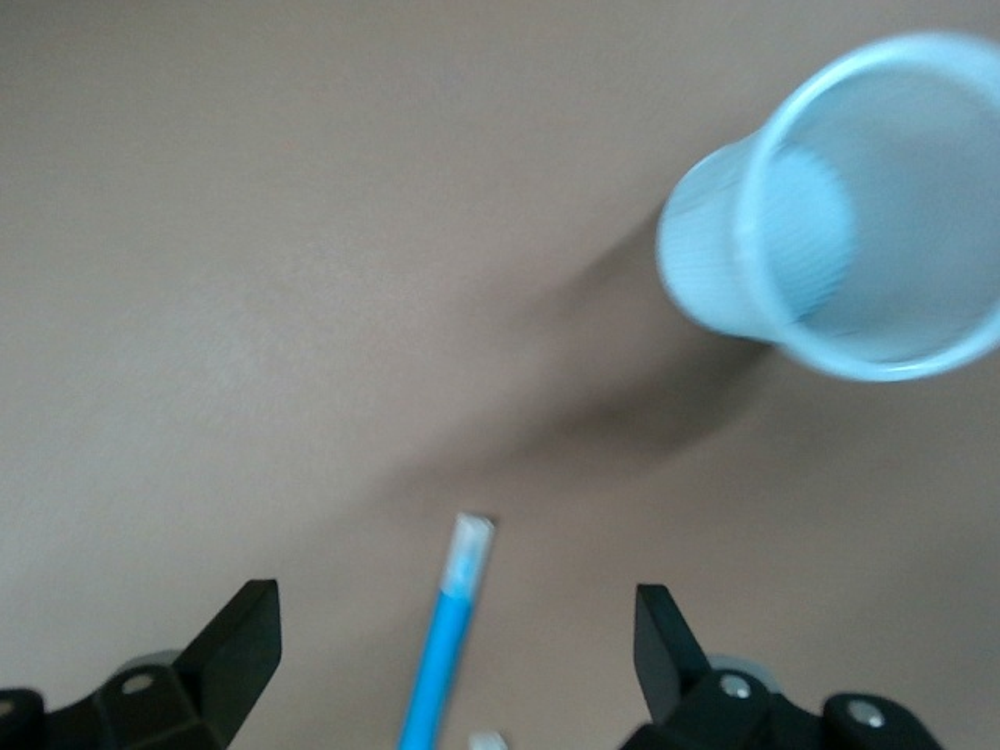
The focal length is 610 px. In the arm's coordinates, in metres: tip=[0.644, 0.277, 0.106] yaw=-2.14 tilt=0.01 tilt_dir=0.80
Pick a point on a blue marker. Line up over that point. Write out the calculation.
Blue marker: at (474, 530)
Going straight down, the gripper lands at: (479, 485)
Gap right in the picture ≈ -0.003 m
Gap up in the picture ≈ -0.020 m
Picture right, in the arm's axes = (cos(yaw), sin(yaw)) = (cos(-2.14), sin(-2.14)) = (-0.539, -0.842)
Picture up, in the arm's axes = (-sin(yaw), cos(yaw)) = (0.842, -0.539)
Move = gap right · picture right + gap up · picture up = -0.003 · (-0.539, -0.842) + (-0.020) · (0.842, -0.539) = (-0.015, 0.013) m
New position = tip + move = (0.644, 0.277) + (-0.015, 0.013) = (0.629, 0.290) m
Distance to move = √((-0.015)² + 0.013²) = 0.01985 m
Lined up before moving (within 0.02 m)? 0.01985 < 0.02, so yes
